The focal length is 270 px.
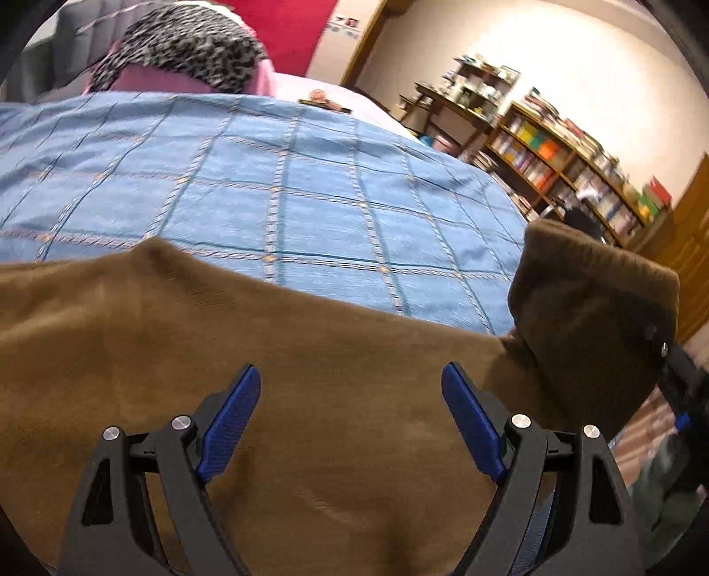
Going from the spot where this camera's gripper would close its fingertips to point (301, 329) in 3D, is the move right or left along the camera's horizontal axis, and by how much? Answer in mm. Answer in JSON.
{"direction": "left", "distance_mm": 36}

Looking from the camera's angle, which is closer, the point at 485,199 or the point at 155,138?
the point at 155,138

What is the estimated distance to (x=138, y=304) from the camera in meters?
0.144

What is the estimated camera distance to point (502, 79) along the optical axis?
1942 millimetres

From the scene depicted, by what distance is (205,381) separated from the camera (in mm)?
141

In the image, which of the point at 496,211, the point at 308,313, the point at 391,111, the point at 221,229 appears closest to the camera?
the point at 308,313

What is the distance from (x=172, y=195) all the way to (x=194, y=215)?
1.92 inches

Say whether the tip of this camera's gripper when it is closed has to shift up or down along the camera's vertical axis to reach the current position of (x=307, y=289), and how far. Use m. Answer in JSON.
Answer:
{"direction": "up", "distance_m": 0.037}

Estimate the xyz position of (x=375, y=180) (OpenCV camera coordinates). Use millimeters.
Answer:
(43, -199, 462)

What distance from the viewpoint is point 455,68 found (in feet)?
7.798

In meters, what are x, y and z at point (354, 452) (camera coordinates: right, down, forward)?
(0.002, 0.105, 0.157)

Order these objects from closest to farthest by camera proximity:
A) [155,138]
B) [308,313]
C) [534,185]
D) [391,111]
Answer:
[308,313] → [155,138] → [534,185] → [391,111]

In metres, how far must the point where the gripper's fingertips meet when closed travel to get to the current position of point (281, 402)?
0.064

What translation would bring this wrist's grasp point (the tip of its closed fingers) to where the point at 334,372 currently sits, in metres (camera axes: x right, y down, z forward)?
(-0.012, 0.022, 0.056)

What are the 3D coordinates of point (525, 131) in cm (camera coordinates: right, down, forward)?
(159.1, -146.9, 179.8)

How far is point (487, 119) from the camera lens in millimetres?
2148

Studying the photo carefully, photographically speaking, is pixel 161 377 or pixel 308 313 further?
pixel 308 313

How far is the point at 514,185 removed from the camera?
2038 mm

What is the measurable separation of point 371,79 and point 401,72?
42.75 inches

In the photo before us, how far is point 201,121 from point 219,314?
41.9 centimetres

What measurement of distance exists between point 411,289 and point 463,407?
0.227 metres

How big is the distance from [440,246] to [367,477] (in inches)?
13.55

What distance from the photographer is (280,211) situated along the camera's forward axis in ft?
1.015

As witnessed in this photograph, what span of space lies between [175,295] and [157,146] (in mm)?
313

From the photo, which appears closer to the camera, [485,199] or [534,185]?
[485,199]

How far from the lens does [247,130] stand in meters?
0.395

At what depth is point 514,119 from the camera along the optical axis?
1.871 meters
